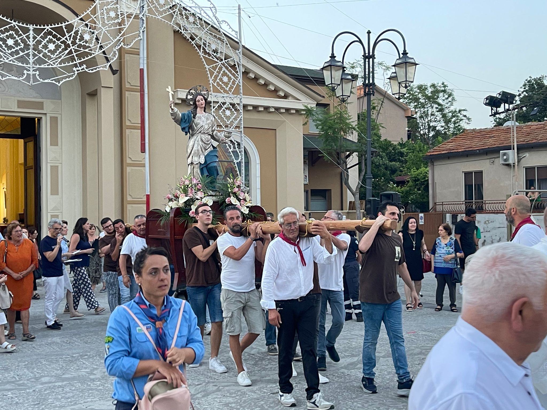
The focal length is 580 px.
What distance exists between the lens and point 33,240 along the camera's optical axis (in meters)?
13.0

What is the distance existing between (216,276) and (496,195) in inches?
907

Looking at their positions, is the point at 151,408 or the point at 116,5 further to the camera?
the point at 116,5

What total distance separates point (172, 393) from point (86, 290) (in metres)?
8.81

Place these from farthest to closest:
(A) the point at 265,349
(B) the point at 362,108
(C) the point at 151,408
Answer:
(B) the point at 362,108 > (A) the point at 265,349 > (C) the point at 151,408

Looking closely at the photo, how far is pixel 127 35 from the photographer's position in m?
16.4

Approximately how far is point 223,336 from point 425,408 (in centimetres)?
771

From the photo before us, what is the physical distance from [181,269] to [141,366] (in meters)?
5.58

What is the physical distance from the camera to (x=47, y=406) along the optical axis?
5.89 metres

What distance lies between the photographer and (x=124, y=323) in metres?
3.38

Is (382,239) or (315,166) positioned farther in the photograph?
(315,166)

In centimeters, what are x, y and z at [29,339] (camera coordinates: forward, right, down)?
(901, -379, 210)

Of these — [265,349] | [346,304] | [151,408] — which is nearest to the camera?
[151,408]

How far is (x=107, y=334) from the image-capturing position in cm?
337

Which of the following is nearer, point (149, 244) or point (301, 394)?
point (301, 394)

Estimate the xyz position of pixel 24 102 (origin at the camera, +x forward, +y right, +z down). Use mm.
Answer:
(17719, -7611, -3150)

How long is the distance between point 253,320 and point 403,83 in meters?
9.39

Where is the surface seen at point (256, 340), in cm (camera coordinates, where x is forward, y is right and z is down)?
(898, -27, 210)

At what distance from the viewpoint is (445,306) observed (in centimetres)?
1208

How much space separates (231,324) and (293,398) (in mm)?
1290

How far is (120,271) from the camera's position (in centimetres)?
948

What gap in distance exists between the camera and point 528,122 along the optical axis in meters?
47.8

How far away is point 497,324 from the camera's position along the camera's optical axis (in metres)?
1.77
